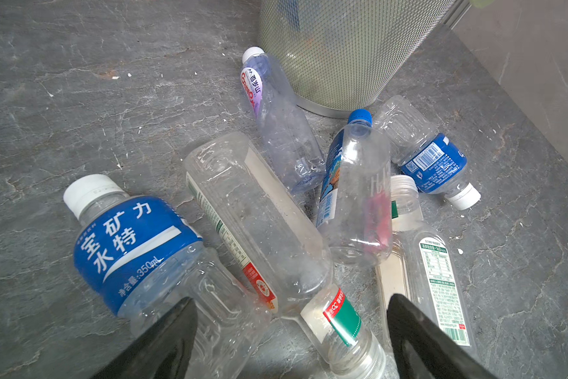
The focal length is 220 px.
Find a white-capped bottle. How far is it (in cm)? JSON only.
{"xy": [133, 244], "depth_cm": 12.9}
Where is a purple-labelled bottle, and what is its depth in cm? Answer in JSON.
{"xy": [275, 118], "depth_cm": 23.0}
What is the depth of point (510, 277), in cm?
29.0
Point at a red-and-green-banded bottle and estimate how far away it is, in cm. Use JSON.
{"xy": [340, 325], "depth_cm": 15.7}
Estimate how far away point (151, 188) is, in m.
0.21
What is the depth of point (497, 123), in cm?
47.9
